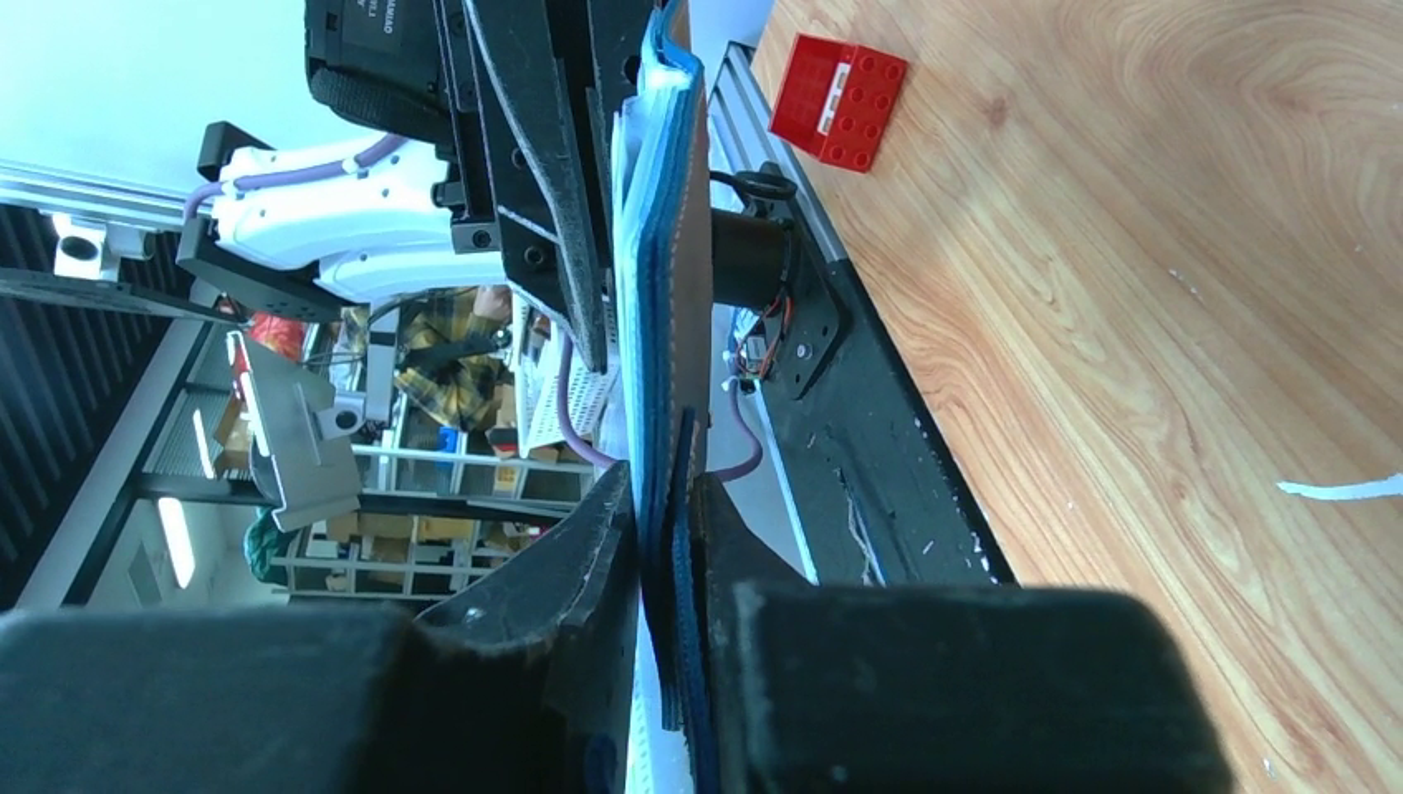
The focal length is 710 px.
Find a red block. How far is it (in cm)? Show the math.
Pixel: (839, 86)
Opposite edges: (817, 156), (854, 45)
Apparent size = √((854 − 817)² + (156 − 45)²) = 117 px
Physical size ≈ 6.2 cm
Depth = focal length × physical size / apparent size = 710 × 6.2 / 117 = 37.6 cm
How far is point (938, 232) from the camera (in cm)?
35.0
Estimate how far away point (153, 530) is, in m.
4.09
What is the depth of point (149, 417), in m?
4.09
